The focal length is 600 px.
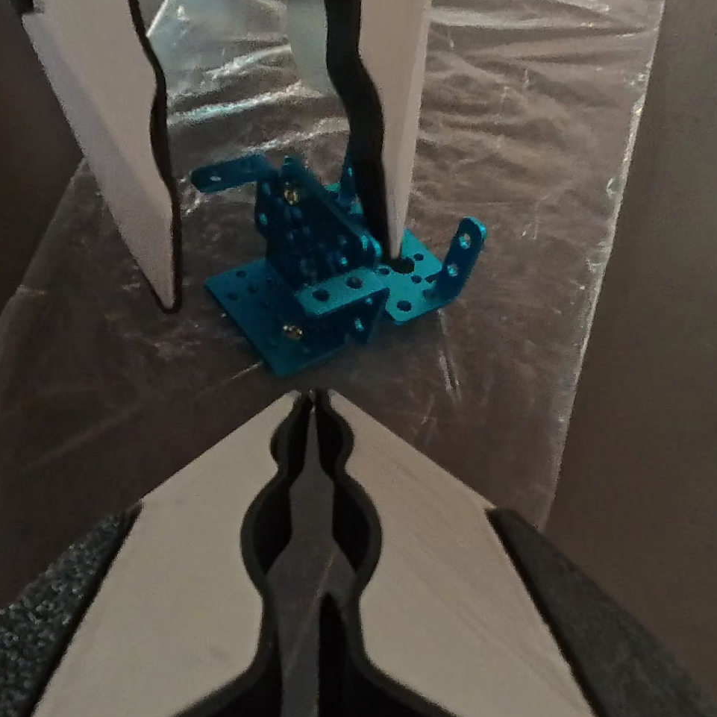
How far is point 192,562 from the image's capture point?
3.17 inches

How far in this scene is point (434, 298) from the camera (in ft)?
0.600

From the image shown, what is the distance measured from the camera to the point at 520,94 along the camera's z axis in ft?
0.756

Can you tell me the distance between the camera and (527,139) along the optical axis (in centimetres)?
22.2

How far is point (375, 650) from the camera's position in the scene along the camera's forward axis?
68 mm

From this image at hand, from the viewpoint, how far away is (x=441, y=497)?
0.097m

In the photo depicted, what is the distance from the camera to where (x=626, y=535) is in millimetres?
160

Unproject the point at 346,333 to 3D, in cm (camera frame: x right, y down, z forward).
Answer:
(-0.4, -0.5, 18.0)

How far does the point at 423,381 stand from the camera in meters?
0.180

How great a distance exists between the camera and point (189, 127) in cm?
22.4

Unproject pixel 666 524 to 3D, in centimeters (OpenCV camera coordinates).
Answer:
(8.2, 4.6, 16.2)
